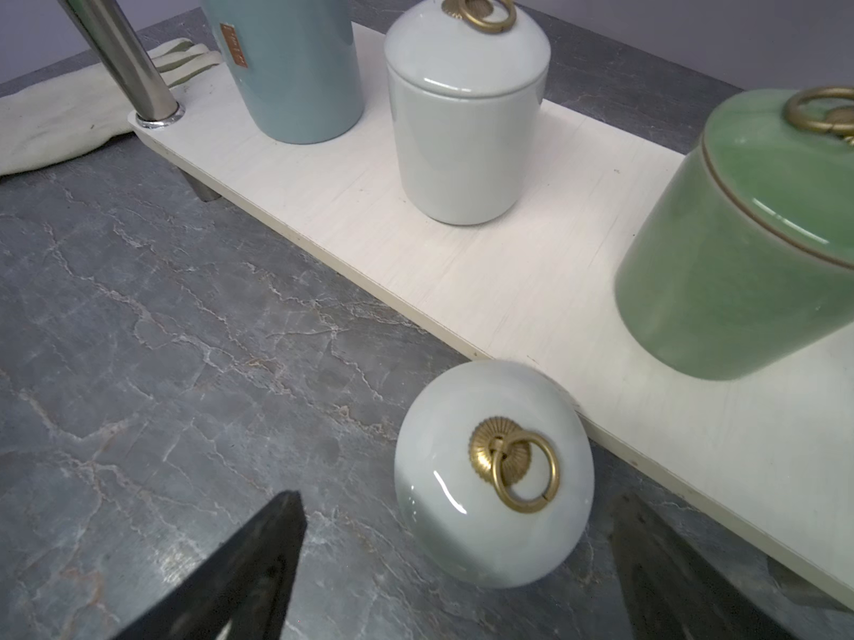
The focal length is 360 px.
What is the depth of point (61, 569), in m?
0.179
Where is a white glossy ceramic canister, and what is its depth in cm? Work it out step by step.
Position in the image: (437, 532)
Opposite edges: (394, 474), (594, 474)
Apparent span = 594 - 394 = 200 px
Real span ~ 7.3 cm
Distance from the camera = focal length * real span / apparent span = 360 * 7.3 / 200 = 13.1 cm
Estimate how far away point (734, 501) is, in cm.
14.4
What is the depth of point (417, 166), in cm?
18.3
